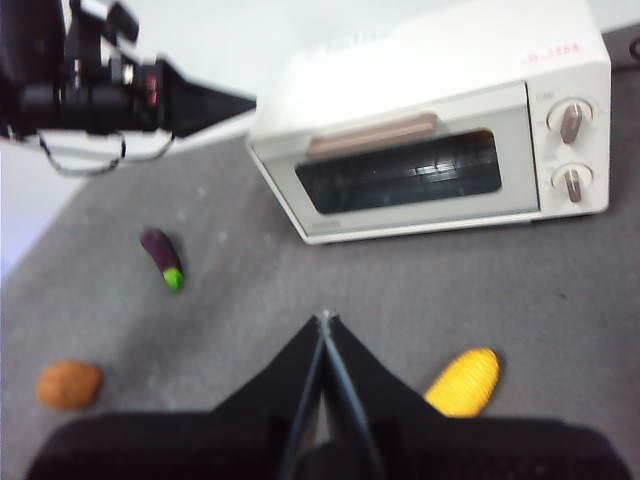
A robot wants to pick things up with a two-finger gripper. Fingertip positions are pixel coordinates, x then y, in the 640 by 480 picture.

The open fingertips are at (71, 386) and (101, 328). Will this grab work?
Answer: No

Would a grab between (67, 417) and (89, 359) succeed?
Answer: Yes

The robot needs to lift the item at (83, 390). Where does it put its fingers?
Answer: [[53, 422], [82, 359]]

